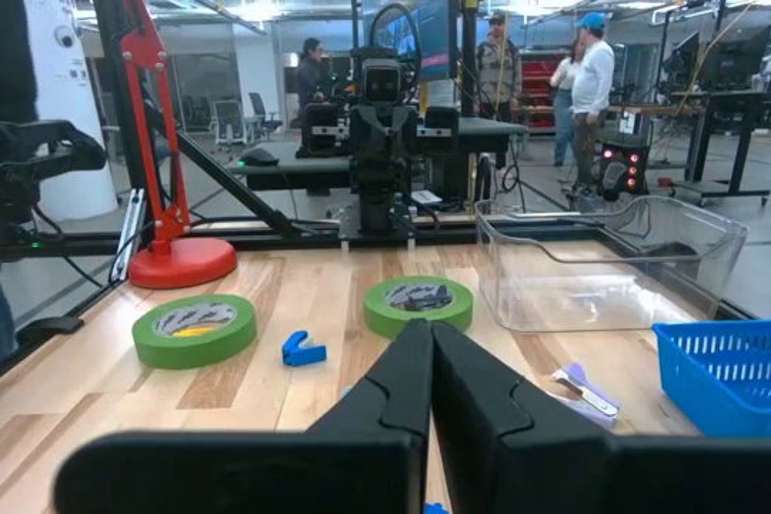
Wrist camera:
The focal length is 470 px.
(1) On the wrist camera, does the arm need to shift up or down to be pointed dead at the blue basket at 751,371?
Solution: down
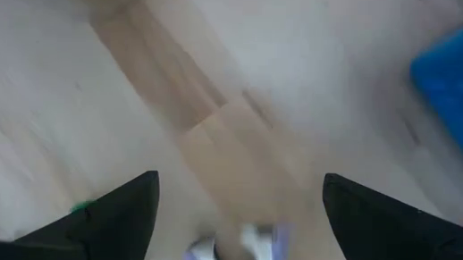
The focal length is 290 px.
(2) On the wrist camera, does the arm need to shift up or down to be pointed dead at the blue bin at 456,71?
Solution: up
